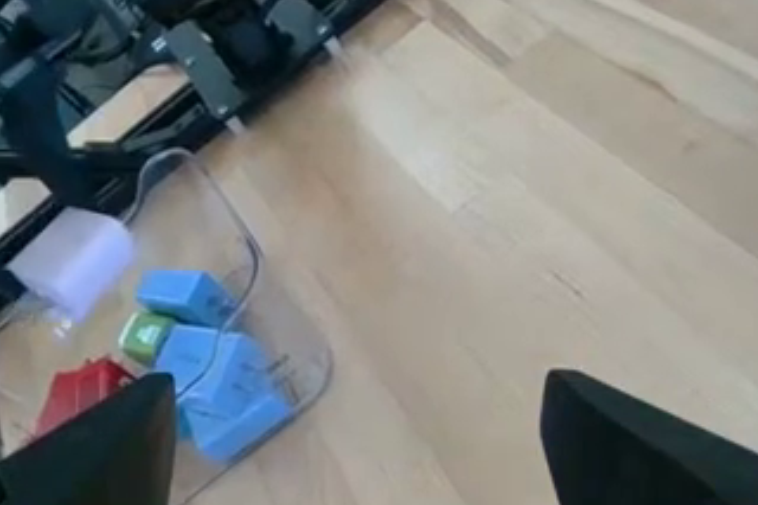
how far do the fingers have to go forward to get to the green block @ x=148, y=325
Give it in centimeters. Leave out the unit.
36

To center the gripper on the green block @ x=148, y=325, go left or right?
left

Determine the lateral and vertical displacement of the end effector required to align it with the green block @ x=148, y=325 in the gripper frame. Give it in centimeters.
left by 11, down by 15

